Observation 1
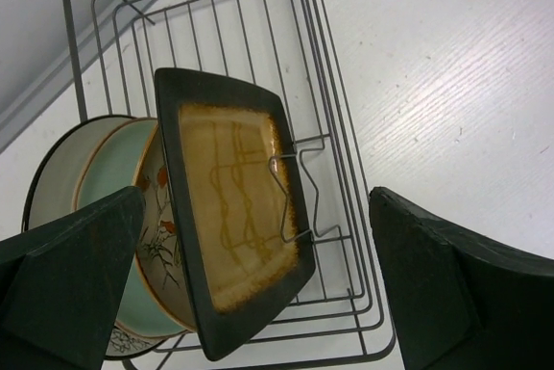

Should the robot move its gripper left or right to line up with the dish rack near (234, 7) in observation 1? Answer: left
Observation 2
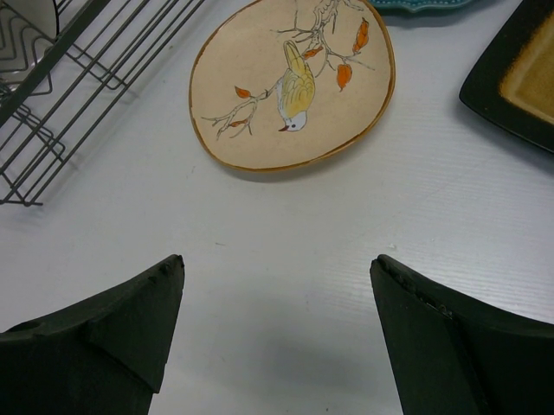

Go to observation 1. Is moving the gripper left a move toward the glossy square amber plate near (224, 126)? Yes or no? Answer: yes
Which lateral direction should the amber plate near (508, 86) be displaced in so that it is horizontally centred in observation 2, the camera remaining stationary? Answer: left
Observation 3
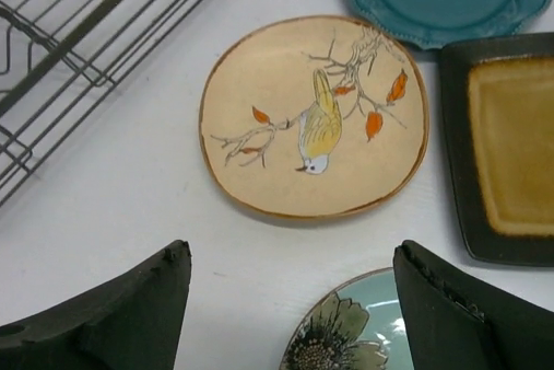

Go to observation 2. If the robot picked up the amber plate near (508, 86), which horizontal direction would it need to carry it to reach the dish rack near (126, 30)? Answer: left
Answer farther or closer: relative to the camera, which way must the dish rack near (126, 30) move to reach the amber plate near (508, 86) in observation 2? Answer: closer
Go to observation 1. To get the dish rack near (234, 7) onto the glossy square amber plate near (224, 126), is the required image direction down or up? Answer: down
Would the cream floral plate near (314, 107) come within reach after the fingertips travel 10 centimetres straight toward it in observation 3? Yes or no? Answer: no
